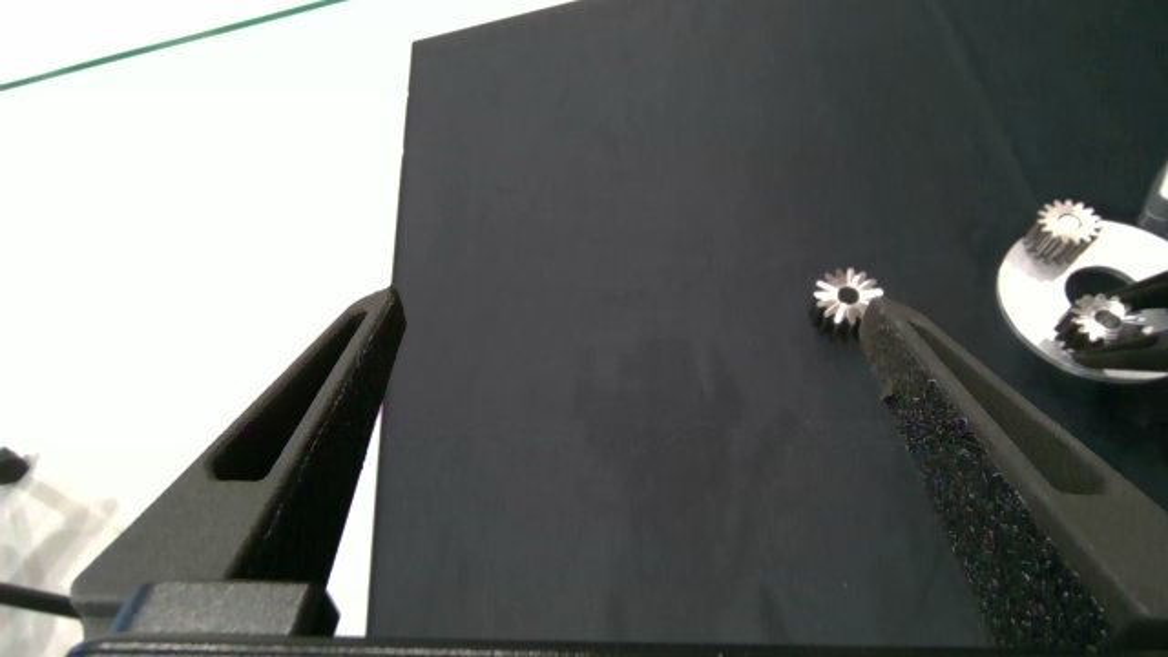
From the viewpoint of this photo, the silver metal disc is 45.9 cm away.
